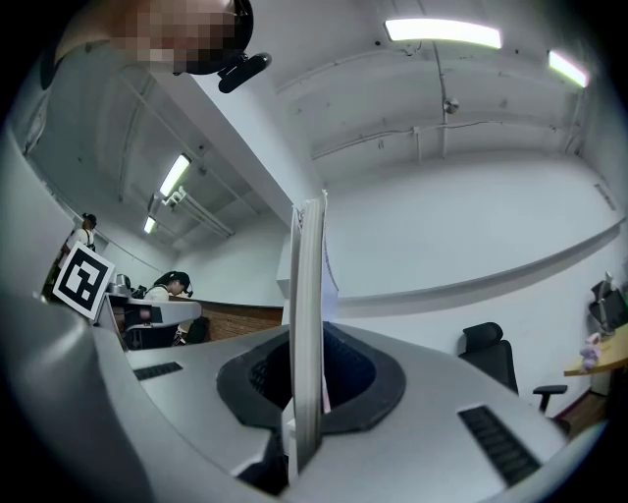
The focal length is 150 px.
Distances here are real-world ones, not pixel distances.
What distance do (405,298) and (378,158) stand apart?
67.56 inches

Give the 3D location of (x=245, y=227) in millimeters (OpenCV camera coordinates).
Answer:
(-1379, -445, 2766)

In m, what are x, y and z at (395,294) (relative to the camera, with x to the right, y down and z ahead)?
(0.618, 0.340, 1.030)

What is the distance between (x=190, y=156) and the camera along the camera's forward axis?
5.565 feet

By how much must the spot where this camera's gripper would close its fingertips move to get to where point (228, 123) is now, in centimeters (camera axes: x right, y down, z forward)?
(-52.4, -82.4, 55.4)

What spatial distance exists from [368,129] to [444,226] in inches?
59.63

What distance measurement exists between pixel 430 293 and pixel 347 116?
2.133 meters

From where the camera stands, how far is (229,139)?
29.51 inches

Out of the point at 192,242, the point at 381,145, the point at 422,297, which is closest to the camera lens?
the point at 422,297

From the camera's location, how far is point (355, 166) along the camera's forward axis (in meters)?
1.847

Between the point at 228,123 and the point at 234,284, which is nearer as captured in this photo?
the point at 228,123

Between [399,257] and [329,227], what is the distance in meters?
0.822

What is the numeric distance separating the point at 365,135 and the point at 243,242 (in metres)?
2.509

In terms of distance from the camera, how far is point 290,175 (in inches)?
50.37

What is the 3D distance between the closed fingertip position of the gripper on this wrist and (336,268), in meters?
1.257

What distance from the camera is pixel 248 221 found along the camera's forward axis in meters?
2.841

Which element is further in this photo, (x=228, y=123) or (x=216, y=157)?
(x=216, y=157)

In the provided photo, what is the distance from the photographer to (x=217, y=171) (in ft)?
6.882

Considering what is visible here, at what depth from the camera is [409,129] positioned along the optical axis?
4.234 feet

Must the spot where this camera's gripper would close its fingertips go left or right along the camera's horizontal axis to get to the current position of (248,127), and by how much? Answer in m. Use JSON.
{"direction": "left", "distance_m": 0.459}

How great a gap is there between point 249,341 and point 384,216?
155.5 cm

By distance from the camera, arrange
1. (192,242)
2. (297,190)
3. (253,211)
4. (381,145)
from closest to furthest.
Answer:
(297,190) → (381,145) → (253,211) → (192,242)

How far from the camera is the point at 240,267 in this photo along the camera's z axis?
7.028ft

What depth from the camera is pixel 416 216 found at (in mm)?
1220

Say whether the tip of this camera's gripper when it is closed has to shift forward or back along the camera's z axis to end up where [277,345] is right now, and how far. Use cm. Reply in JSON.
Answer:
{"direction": "back", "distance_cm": 3.5}

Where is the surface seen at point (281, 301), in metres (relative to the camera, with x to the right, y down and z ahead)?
(-0.358, 0.537, 1.485)
